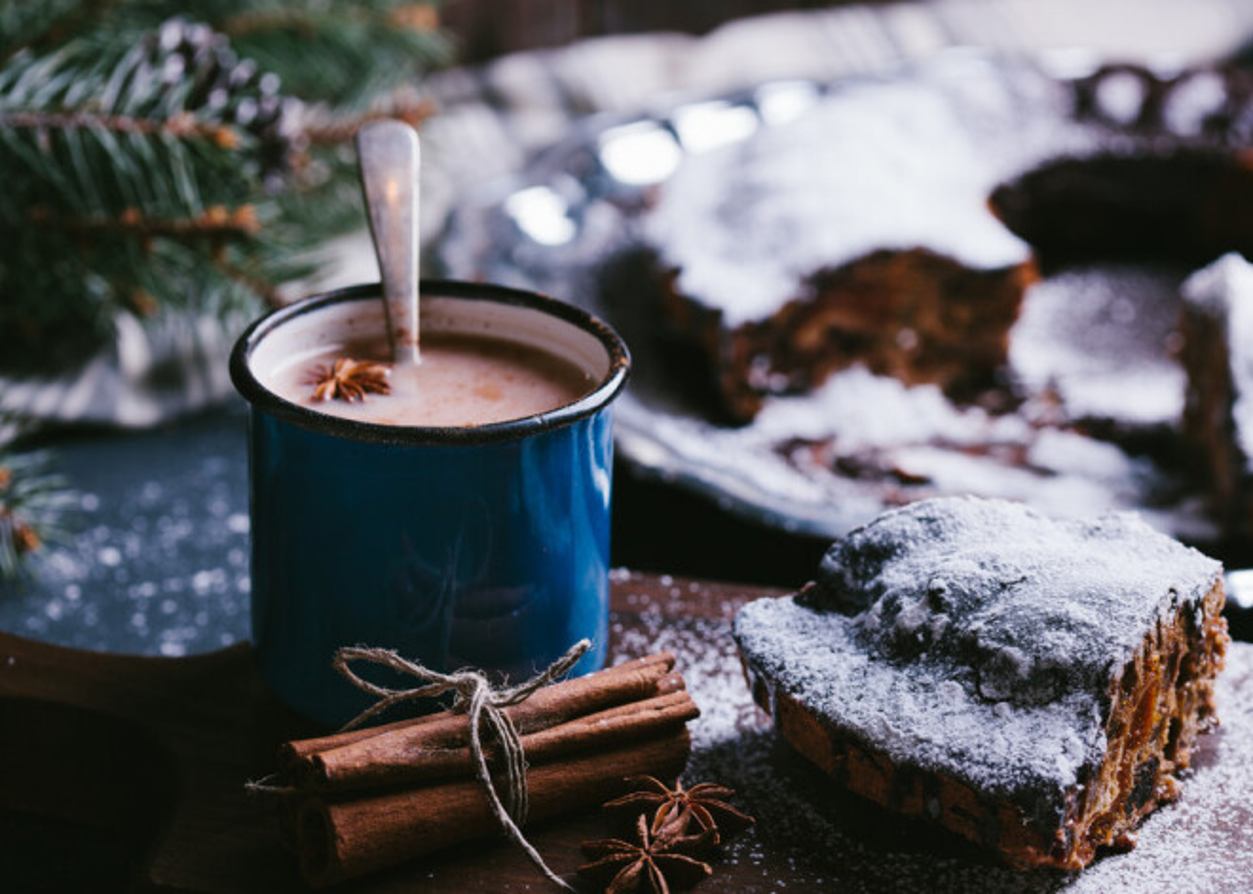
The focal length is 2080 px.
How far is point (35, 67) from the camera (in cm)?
55.7
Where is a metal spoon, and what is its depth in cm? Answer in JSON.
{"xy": [393, 224], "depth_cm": 45.2}
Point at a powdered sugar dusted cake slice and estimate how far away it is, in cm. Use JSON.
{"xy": [997, 672], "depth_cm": 40.6}
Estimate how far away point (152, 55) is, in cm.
57.5
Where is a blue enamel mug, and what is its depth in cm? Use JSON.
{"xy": [428, 505], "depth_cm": 41.3}
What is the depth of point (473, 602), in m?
0.422
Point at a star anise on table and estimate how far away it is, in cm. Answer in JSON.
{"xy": [688, 805], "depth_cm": 41.8}
